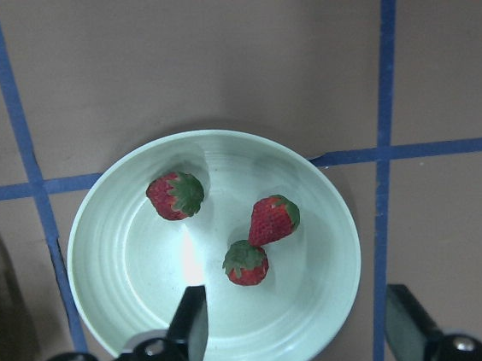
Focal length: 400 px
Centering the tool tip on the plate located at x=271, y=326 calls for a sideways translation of 1.2 cm to the left.
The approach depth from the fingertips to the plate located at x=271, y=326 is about 13.7 cm.
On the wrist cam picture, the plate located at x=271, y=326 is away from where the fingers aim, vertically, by 8.7 cm down.
